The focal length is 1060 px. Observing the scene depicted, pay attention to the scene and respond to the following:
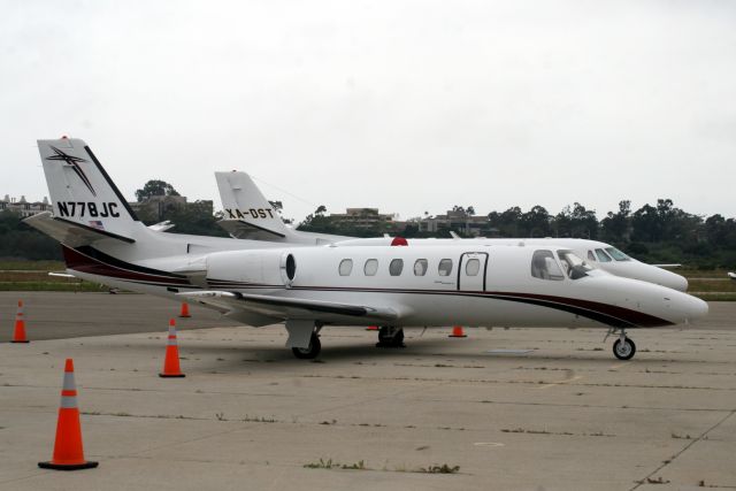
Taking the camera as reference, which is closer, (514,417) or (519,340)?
(514,417)

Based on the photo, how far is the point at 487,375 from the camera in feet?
55.1

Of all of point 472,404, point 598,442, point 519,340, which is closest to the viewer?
point 598,442

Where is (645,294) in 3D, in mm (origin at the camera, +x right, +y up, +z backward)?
(4839, -862, -18547)

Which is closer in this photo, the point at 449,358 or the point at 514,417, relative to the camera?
the point at 514,417

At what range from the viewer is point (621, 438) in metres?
10.8

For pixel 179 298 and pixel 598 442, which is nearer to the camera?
pixel 598 442

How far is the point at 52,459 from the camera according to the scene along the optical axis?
9.47 m

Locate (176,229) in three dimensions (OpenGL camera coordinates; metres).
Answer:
(-11.66, 0.98, -64.81)

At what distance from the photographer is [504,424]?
11.7 m

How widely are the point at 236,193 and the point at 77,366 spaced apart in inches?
1032

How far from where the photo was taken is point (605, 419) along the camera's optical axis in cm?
1212

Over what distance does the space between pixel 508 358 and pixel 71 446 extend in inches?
463

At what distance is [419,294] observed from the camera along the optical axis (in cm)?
2031

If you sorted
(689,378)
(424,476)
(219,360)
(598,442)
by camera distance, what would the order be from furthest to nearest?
(219,360) > (689,378) > (598,442) > (424,476)

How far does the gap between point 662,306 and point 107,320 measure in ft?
57.6

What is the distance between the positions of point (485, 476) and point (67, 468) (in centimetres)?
358

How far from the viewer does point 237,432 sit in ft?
37.0

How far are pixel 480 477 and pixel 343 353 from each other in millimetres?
12070

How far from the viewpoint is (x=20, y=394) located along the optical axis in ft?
47.3

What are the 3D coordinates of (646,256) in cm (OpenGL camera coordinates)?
(1742, -72, -6650)

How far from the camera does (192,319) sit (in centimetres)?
3166

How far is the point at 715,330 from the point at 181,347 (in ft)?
43.6
